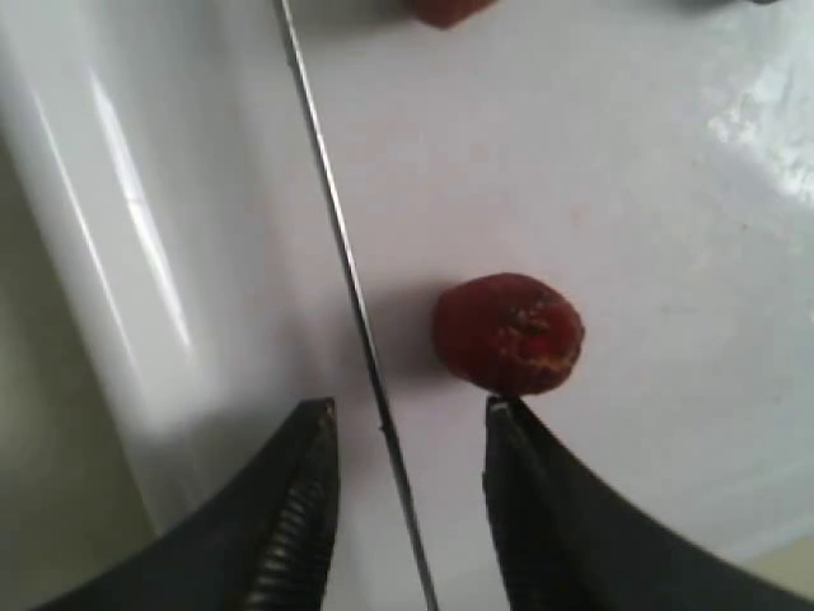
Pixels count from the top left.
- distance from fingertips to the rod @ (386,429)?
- 1.8 centimetres
